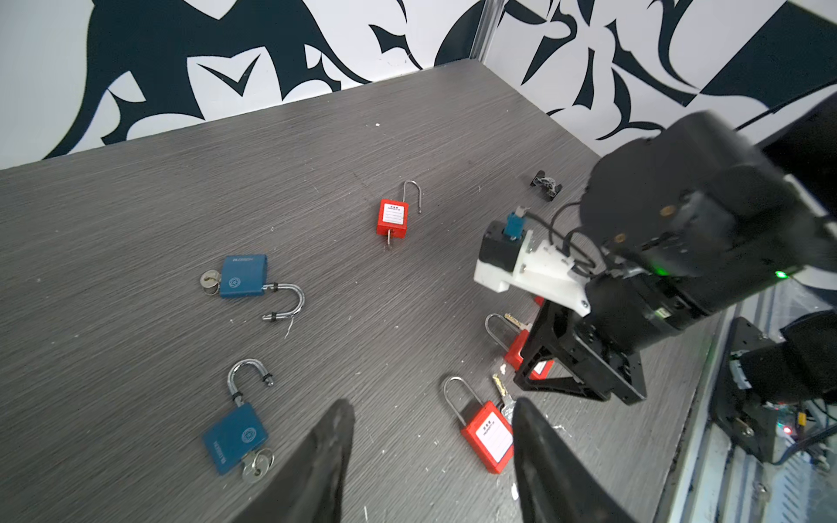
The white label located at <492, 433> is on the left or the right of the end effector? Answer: Horizontally, the white label located at <492, 433> is offset from the gripper to the right.
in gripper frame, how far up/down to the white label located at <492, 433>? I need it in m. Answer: In the gripper's own frame, the vertical correction needed to align with the white label located at <492, 433> is 0.189 meters down.
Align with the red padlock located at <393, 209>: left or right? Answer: The red padlock located at <393, 209> is positioned to the gripper's left.
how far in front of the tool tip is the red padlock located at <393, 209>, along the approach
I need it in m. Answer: The forward distance from the fingertips along the gripper's axis to the red padlock located at <393, 209> is 0.322 meters.
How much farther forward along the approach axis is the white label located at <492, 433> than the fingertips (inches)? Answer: The fingertips would draw even with the white label located at <492, 433> after a forward move of 4.6 inches.
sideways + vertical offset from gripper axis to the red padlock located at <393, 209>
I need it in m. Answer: The in-plane displacement from the gripper axis to the red padlock located at <393, 209> amounts to 0.044 meters left and 0.046 meters down.
